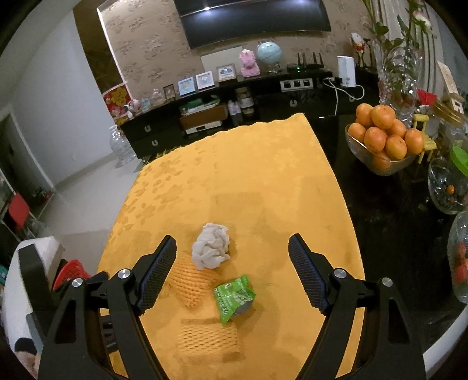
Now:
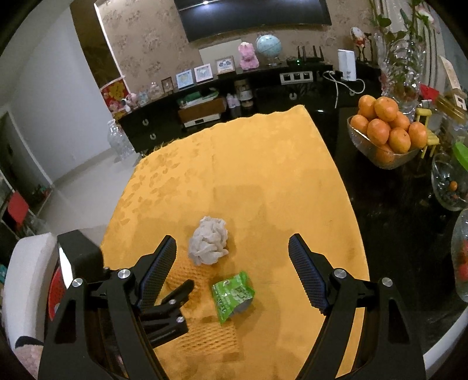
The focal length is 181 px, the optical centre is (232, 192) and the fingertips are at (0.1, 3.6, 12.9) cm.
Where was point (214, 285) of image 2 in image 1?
[217, 288]
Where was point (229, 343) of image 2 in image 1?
[230, 343]
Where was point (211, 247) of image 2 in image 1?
[214, 252]
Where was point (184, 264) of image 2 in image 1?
[187, 268]
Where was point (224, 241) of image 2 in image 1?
[226, 246]
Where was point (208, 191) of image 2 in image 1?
[211, 198]
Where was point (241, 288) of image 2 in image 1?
[242, 291]
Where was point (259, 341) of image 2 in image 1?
[259, 342]
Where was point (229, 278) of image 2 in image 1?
[231, 281]
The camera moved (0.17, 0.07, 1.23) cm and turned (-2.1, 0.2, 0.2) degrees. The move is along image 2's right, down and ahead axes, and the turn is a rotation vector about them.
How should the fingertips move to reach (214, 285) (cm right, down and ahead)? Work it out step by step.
In image 1: (217, 288)
Lens distortion: too large to triangulate
Estimated depth ~ 20.7 cm
Right of the camera ~ -2.3 cm
Down from the camera ~ 11.8 cm
From the fingertips = (right, down, depth) - fingertips = (-2.3, 11.8, 20.7) - (0.1, 3.6, 12.9) = (-2.4, 8.2, 7.8) cm
Is that point where the fingertips would close? no
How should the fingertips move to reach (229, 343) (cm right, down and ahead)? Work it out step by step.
In image 1: (230, 343)
Lens distortion: large, but it has little effect on this depth
Corrected for the turn = (230, 343) rotated by (2.1, -0.2, -0.2) degrees = (230, 332)
Disparity in y = 332 - 343 = -11 px
Pixels from centre = 332 - 192 = 140 px
Depth = (focal length * move down - pixels from centre * move ahead) / disparity = (181 * 0.07 - 140 * 1.23) / (-11) = (12.67 - 172.2) / (-11) = -159.53 / (-11) = 14.5 cm
Right of the camera ~ -0.4 cm
Down from the camera ~ 16.5 cm
From the fingertips = (right, down, depth) - fingertips = (-0.4, 16.5, 14.5) - (0.1, 3.6, 12.9) = (-0.5, 12.9, 1.6) cm
Is that point where the fingertips would close? no
